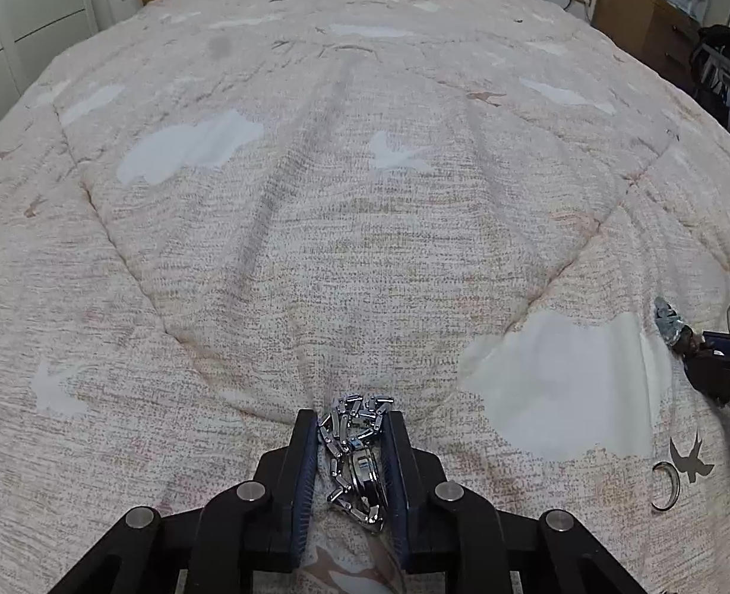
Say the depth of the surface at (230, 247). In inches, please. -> 6.0 inches
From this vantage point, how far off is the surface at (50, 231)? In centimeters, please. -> 16.4 centimeters
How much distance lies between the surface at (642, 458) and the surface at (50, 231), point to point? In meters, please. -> 0.327 meters
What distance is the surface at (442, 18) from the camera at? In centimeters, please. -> 52.4 centimeters
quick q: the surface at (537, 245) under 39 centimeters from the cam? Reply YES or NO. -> YES
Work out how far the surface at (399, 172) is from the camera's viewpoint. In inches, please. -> 7.2 inches
